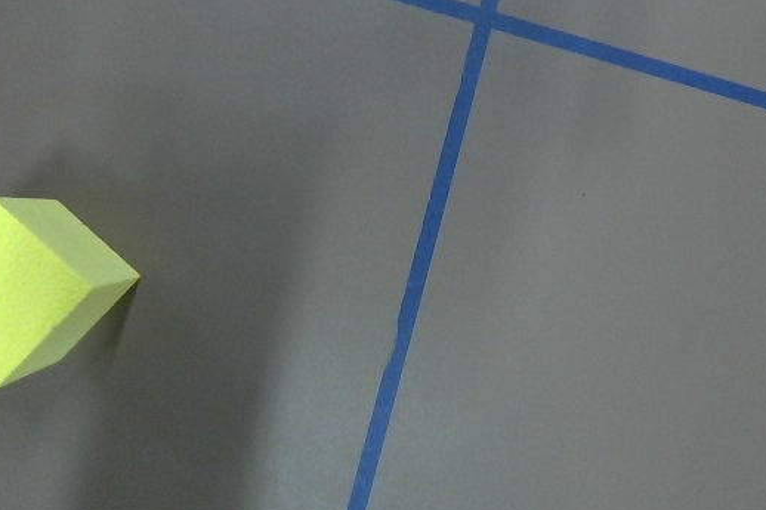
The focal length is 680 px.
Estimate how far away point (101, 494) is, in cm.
35.9
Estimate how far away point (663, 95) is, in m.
0.406
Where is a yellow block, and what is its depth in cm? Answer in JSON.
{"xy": [53, 277], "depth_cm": 30.2}
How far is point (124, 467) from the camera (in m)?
0.361
